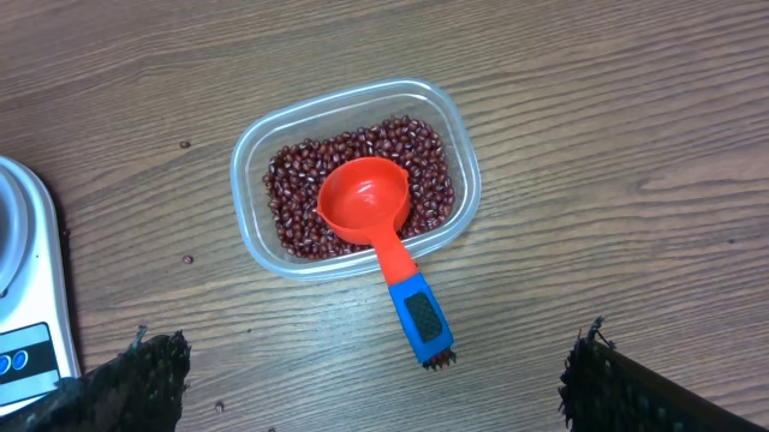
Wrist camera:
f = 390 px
**Question:** how do i move the hand so it points straight at the scale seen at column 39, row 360, left/right and up/down
In m, please. Tell me briefly.
**Answer:** The offset is 0.271 meters left and 0.160 meters down.

**Question:** Where's the bowl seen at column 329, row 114 relative to the claw, left or right? Tell me briefly.
**Answer:** Left.

**Question:** Which one's nearer to the gripper jaws — the scoop or the blue handle? Tell me briefly.
**Answer:** The blue handle is the nearer one.

**Question:** Up or down in my own frame, to aim at the bowl? Tell me briefly.
**Answer:** Looks like up.

**Question:** How much reach is still needed along the approach axis to get level with the bowl, in m? Tell me briefly.
**Answer:** Something like 0.203 meters.

